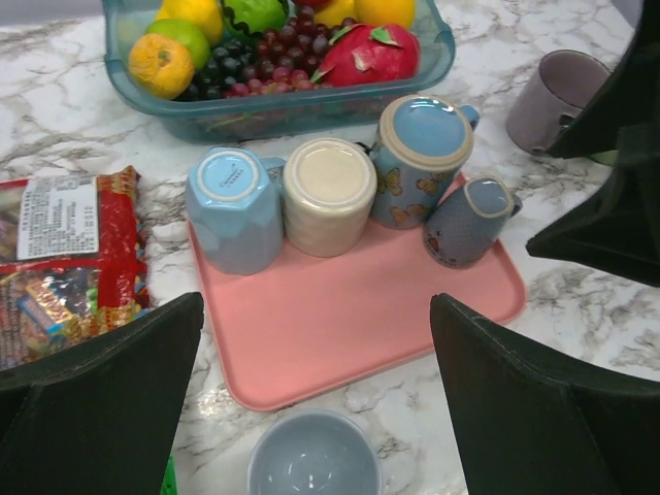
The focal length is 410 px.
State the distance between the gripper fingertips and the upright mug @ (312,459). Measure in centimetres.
About 19.7 centimetres
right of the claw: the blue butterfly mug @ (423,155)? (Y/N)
Y
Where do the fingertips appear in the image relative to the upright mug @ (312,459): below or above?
Above
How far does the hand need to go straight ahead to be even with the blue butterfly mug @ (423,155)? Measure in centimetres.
About 19.5 centimetres
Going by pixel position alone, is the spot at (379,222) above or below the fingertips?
Above
